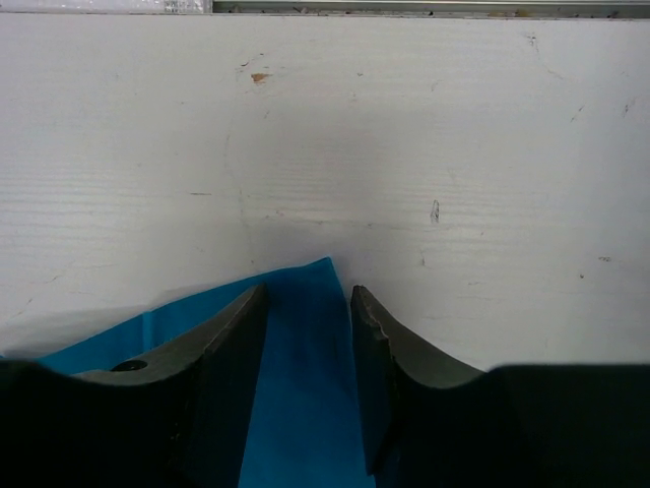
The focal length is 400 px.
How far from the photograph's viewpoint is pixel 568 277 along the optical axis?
0.144 m

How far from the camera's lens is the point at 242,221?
151 mm

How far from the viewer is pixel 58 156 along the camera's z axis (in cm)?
15.4

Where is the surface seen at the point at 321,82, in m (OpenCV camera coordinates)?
(-0.001, -0.060, 0.143)

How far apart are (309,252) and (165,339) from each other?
6.8cm

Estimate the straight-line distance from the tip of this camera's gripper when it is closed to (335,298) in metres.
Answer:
0.011

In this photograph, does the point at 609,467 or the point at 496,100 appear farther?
the point at 496,100

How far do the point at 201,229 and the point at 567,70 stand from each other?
0.469 ft

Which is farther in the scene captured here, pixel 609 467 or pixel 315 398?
pixel 315 398

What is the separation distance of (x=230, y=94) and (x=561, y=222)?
0.129 meters

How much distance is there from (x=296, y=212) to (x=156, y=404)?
104 millimetres

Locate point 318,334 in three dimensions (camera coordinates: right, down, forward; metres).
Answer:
(-0.003, 0.033, 0.153)

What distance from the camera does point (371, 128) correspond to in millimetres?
144

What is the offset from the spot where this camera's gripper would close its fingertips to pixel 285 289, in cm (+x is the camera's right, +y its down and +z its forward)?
(-0.9, -0.2, 0.3)

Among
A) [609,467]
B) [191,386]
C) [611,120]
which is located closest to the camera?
[609,467]

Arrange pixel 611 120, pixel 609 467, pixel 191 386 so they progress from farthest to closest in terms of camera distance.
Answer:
pixel 611 120 > pixel 191 386 > pixel 609 467

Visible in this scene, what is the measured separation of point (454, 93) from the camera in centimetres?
14.0

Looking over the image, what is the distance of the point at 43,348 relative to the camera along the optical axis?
164 millimetres

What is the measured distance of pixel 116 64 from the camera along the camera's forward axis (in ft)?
0.487

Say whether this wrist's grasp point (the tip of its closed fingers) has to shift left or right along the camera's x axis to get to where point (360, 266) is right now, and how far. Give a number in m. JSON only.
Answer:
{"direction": "right", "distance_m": 0.019}

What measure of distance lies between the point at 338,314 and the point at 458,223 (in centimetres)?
5.6

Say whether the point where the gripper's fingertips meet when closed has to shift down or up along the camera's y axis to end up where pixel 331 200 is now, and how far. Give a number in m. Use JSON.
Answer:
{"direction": "up", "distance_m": 0.035}

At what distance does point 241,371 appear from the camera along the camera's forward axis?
0.102 meters

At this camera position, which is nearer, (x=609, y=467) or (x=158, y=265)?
(x=609, y=467)

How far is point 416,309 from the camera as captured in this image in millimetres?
150

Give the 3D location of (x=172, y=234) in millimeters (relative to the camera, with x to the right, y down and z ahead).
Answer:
(-60, -6, 154)

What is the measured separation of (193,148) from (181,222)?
0.028 metres
